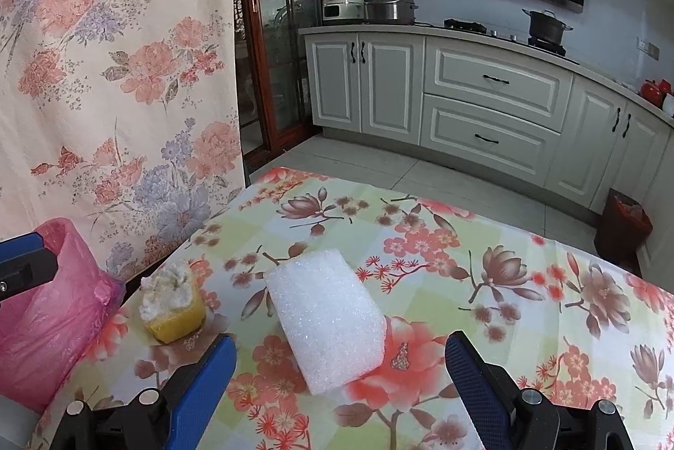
- I need the width of the white foam block.
A) 2.6 centimeters
B) 5.0 centimeters
- B
- From end to end, how long is the white foam block?
A) 8.6 centimeters
B) 4.3 centimeters
- A
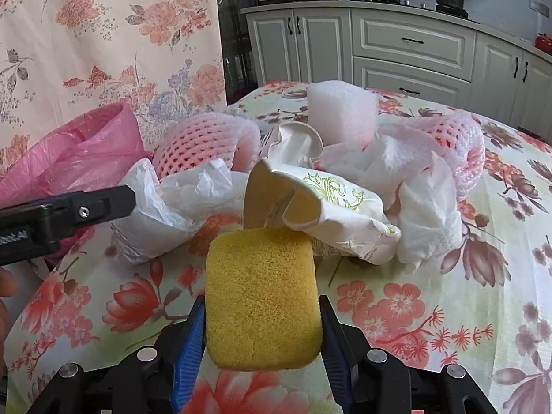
- I need the width of the yellow sponge.
A) 2.3 centimeters
B) 4.7 centimeters
C) 1.1 centimeters
D) 9.5 centimeters
- B
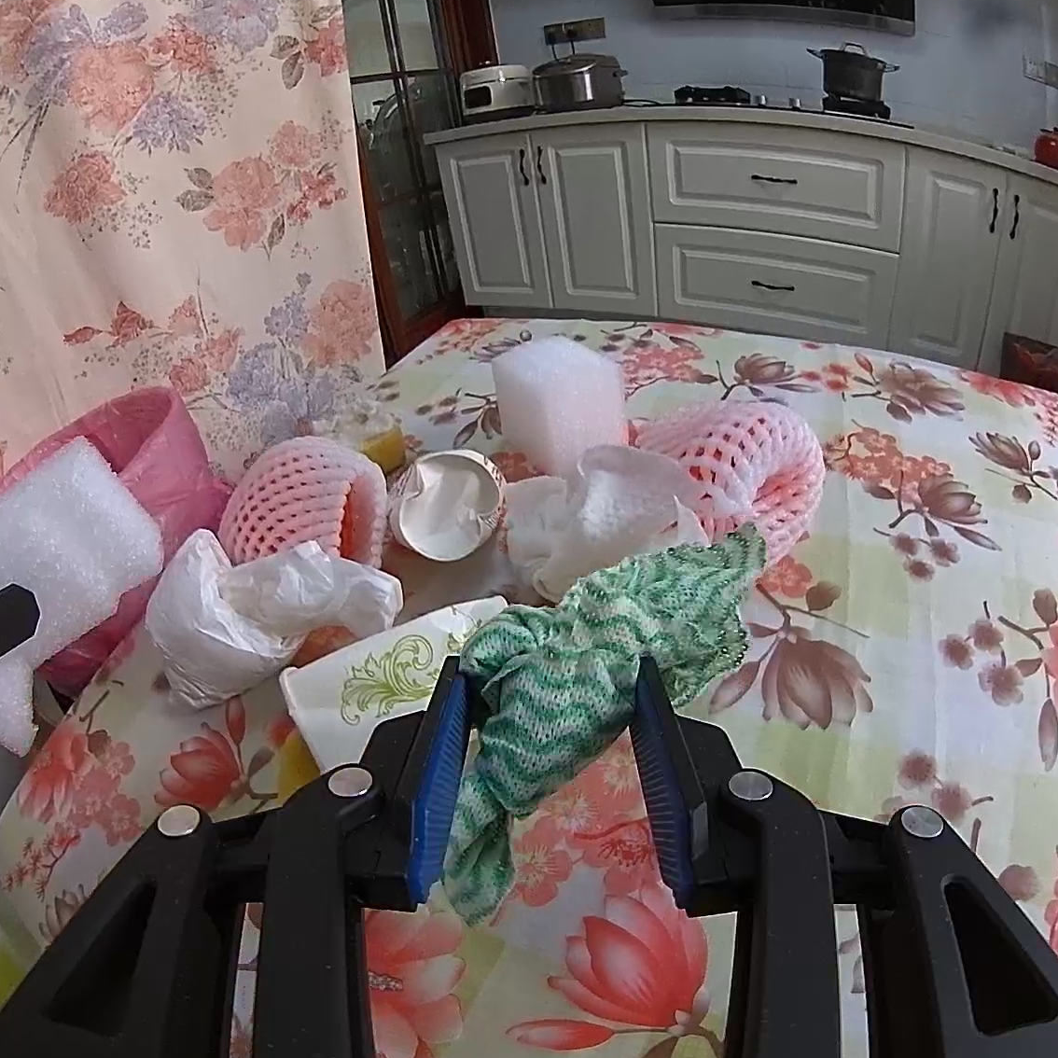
- I need the width of the crushed paper cup at 448,497.
A) 3.0 centimeters
B) 1.7 centimeters
C) 5.3 centimeters
D) 9.3 centimeters
- C
